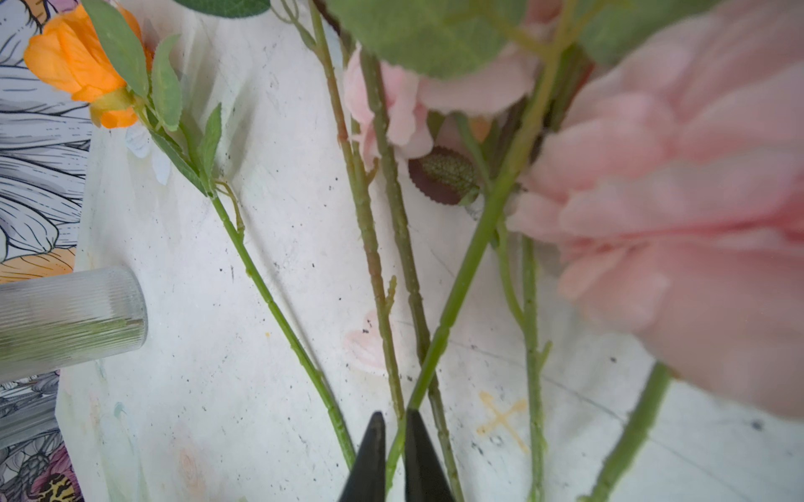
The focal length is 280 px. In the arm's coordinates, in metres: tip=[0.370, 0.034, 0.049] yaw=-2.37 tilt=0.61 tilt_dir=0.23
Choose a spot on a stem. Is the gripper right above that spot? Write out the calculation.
Stem: at (621, 457)
Spot straight below the gripper: (436, 373)
Offset right in the picture: about 0.067 m
Offset up in the picture: about -0.012 m
Picture right, in the arm's axes = (cos(yaw), sin(yaw)) = (cos(-2.37), sin(-2.37)) = (-0.717, -0.697)
Picture up, in the arm's axes = (-sin(yaw), cos(yaw)) = (0.697, -0.717)
Move = offset right * picture right + offset up * picture up = 0.067 * (-0.717, -0.697) + (-0.012) * (0.697, -0.717) = (-0.056, -0.038) m
Goal = tip + move = (0.370, 0.034) + (-0.056, -0.038) = (0.314, -0.004) m
Length of the move = sqrt((-0.056)^2 + (-0.038)^2) = 0.068 m
Lined up (within 0.02 m)? 0.068 >= 0.02, so no
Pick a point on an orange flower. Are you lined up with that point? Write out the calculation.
Orange flower: at (65, 56)
Spot straight below the gripper: (436, 373)
Offset right in the picture: about -0.245 m
Offset up in the picture: about 0.159 m
Picture right, in the arm's axes = (cos(yaw), sin(yaw)) = (cos(-2.37), sin(-2.37)) = (-0.717, -0.697)
Picture up, in the arm's axes = (-sin(yaw), cos(yaw)) = (0.697, -0.717)
Move = offset right * picture right + offset up * picture up = -0.245 * (-0.717, -0.697) + 0.159 * (0.697, -0.717) = (0.286, 0.057) m
Goal = tip + move = (0.370, 0.034) + (0.286, 0.057) = (0.656, 0.091) m
Length of the move = sqrt(0.286^2 + 0.057^2) = 0.292 m
Lined up (within 0.02 m)? 0.292 >= 0.02, so no
